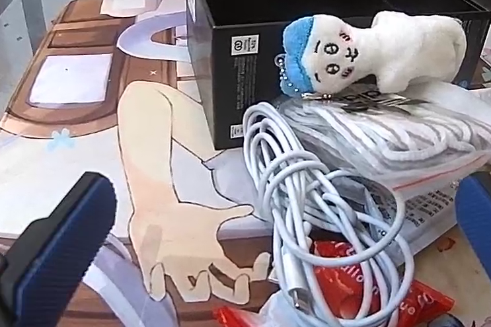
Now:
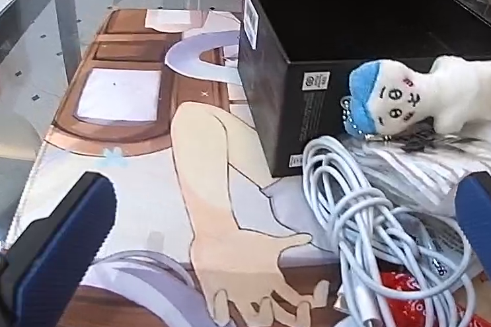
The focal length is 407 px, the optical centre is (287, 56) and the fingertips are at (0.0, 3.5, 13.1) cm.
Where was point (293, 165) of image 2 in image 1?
[235, 136]
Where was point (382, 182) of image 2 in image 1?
[323, 143]
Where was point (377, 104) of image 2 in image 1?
[311, 59]
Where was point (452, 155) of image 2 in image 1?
[396, 116]
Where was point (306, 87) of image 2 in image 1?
[235, 52]
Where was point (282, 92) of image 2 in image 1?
[212, 60]
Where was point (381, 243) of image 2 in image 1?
[316, 209]
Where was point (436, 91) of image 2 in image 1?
[376, 46]
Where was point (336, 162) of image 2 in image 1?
[271, 127]
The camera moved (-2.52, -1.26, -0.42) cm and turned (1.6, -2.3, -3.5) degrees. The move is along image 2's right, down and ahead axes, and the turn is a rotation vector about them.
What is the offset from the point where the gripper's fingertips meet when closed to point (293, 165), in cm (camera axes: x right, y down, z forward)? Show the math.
Match in image 1: (235, 136)
Lens distortion: small
With the camera's turn undone = (235, 136) rotated by (-1.6, 2.3, 3.5) degrees = (246, 145)
Parallax in x = 246 - 293 = -47 px
Pixels from centre = 246 - 287 = -41 px
Depth = (focal length * move right - pixels from centre * move ahead) / parallax = (407 * (-2.52) - (-41) * (-0.42)) / (-47) = (-1025.64 - 17.22) / (-47) = -1042.86 / (-47) = 22.2 cm
Right of the camera = (x - centre x) * depth / focal length = (293 - 287) * 22.2 / 407 = 0.3 cm
Down from the camera = (y - centre y) * depth / focal length = (165 - 56) * 22.2 / 407 = 5.9 cm
From the fingertips = (right, down, depth) - fingertips = (0.3, 5.9, 22.2) - (0.0, 3.5, 13.1) = (0.3, 2.4, 9.1) cm
Would closing now pinch that exact spot? no
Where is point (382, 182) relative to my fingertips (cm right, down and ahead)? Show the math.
Match in image 1: (323, 143)
Lens distortion: too large to triangulate
Depth by eye ≈ 17.2 cm
Right of the camera ≈ 4.2 cm
Down from the camera ≈ 5.6 cm
From the fingertips = (right, down, depth) - fingertips = (4.2, 5.6, 17.2) - (0.0, 3.5, 13.1) = (4.2, 2.1, 4.1) cm
Would closing now pinch that exact spot? no
